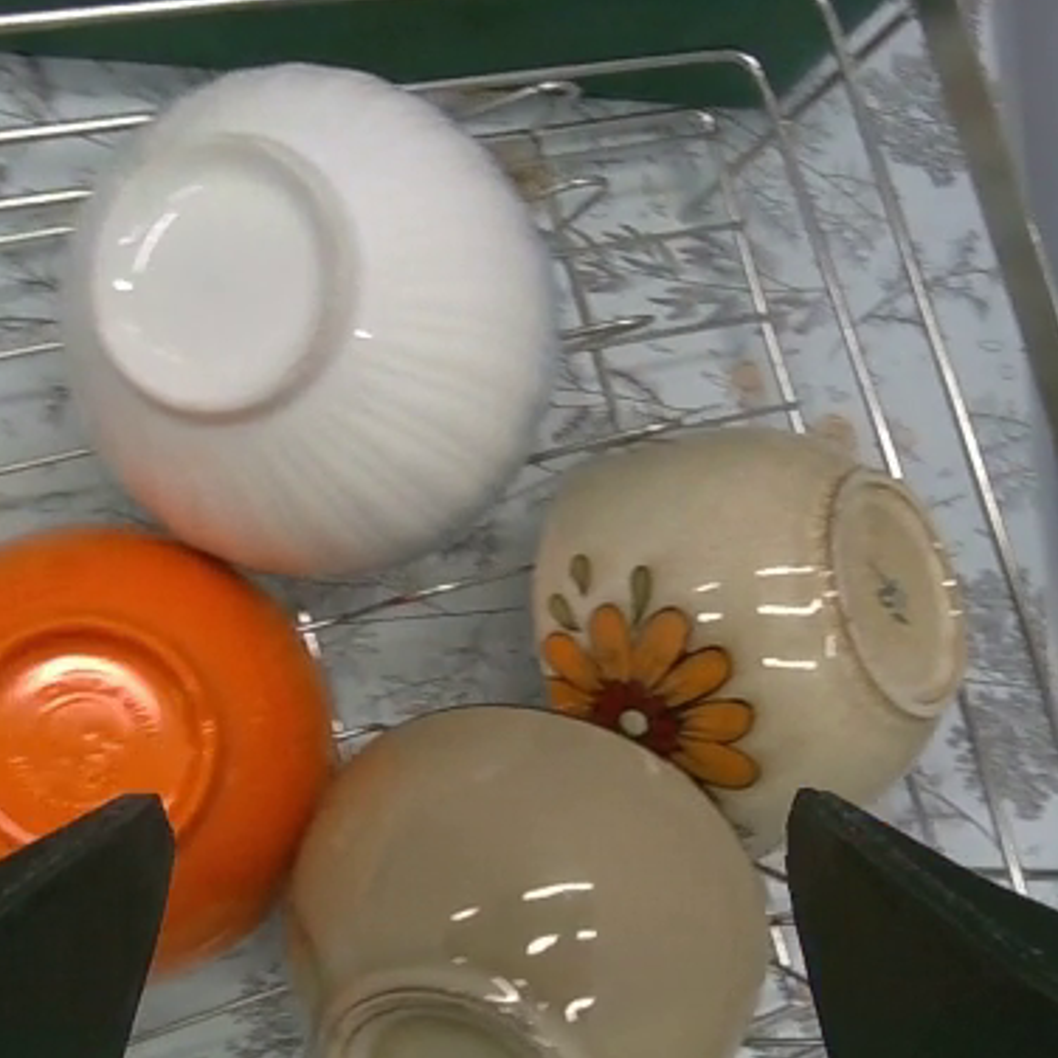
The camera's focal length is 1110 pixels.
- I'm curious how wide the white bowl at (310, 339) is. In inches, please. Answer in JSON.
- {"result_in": 4.1}
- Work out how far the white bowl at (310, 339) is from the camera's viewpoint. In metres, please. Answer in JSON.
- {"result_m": 0.212}
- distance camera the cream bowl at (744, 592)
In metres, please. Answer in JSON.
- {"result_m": 0.237}
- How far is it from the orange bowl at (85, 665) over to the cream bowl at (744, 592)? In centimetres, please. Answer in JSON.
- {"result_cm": 14.0}
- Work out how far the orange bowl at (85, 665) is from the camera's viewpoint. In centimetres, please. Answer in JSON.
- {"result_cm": 22.9}
